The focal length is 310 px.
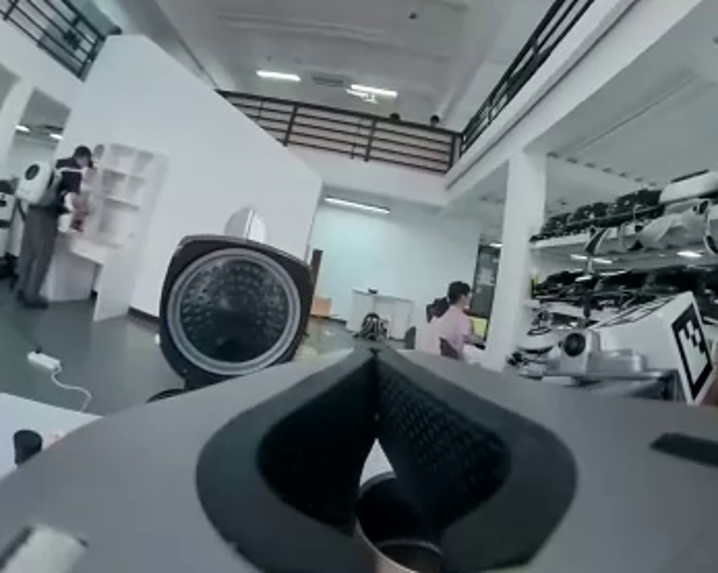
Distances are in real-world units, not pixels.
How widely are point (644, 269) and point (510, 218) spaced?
1.284 m

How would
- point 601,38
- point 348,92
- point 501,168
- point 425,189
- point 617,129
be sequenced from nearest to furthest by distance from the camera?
point 601,38
point 617,129
point 501,168
point 425,189
point 348,92

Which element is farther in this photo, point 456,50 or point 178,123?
point 456,50

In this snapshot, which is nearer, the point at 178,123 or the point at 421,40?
the point at 178,123

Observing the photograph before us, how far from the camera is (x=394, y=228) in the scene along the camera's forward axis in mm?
5817

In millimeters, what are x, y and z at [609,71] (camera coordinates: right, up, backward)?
(1337, 1034, -1098)

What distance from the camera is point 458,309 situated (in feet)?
8.288

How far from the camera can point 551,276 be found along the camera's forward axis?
207.5 centimetres

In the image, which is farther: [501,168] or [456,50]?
[456,50]

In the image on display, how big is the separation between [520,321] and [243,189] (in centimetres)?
295.8

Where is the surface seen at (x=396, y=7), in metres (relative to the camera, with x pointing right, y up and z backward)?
(0.699, 5.155, -4.310)

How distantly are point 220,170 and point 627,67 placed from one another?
3650mm

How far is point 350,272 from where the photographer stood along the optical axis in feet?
19.244

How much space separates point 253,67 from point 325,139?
4.810 meters

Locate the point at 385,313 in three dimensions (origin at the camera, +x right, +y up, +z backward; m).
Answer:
(0.468, -0.479, -5.613)

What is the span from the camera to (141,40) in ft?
9.727

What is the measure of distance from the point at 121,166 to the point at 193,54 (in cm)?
439.1

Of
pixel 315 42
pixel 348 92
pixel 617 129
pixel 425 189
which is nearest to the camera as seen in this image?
pixel 617 129

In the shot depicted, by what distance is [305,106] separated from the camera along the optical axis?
4697mm

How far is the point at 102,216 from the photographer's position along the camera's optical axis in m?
3.047

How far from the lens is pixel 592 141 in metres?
2.161

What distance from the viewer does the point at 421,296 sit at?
5.904 m

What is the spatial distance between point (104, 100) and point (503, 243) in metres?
5.115
